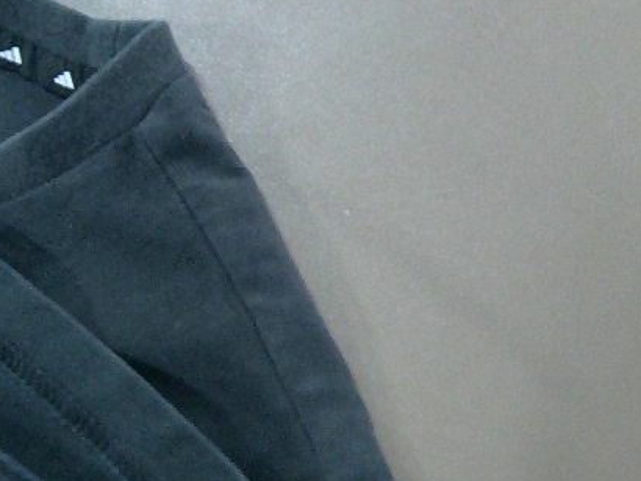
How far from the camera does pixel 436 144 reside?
0.19m

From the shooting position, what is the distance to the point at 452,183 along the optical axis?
0.615 feet

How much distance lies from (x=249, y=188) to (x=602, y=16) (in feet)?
0.33

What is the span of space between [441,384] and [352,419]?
23 millimetres

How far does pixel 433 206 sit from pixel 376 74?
4.0 cm

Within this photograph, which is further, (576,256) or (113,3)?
(113,3)

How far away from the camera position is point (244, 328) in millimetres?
178

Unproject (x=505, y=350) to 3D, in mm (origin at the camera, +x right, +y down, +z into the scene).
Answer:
(45, 27, 177)

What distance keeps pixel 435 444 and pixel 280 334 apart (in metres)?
0.04

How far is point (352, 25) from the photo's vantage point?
7.84 inches

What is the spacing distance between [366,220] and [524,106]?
5.0 centimetres

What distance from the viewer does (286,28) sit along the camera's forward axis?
0.657ft

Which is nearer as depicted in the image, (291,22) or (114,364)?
(114,364)

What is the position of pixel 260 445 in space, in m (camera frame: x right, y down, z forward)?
(-0.015, 0.050, 0.173)

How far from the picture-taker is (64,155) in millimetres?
187

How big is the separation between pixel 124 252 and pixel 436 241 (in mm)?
80

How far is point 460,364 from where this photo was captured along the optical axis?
0.582 ft

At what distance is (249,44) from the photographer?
0.20 meters

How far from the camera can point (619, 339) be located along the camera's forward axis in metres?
0.18

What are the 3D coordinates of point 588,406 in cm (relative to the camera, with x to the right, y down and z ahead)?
(6.3, 3.9, 17.3)
